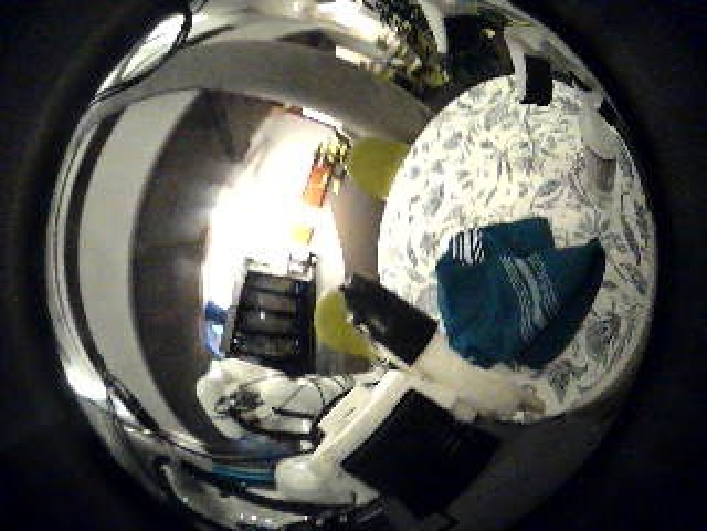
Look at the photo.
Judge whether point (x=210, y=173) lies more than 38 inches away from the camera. yes
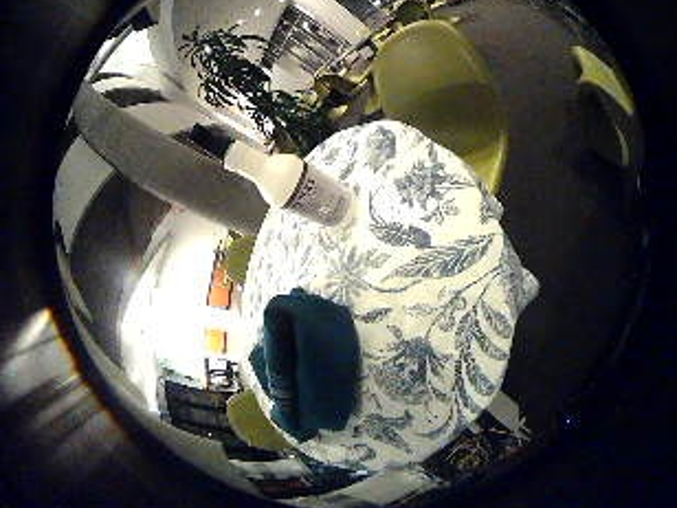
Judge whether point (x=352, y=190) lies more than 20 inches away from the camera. no
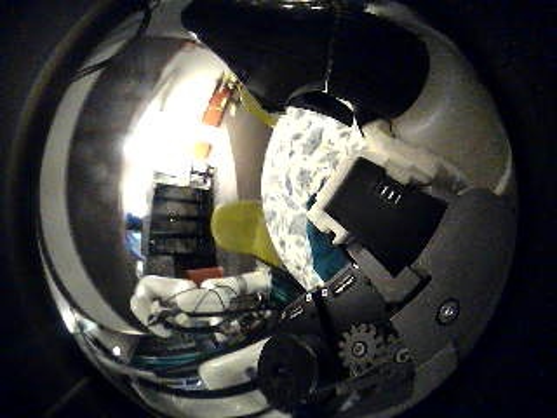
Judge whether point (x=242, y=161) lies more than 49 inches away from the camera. yes
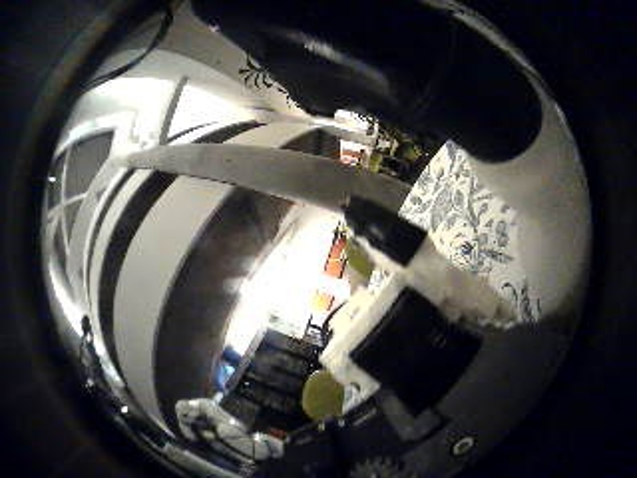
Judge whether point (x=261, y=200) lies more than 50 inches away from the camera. yes
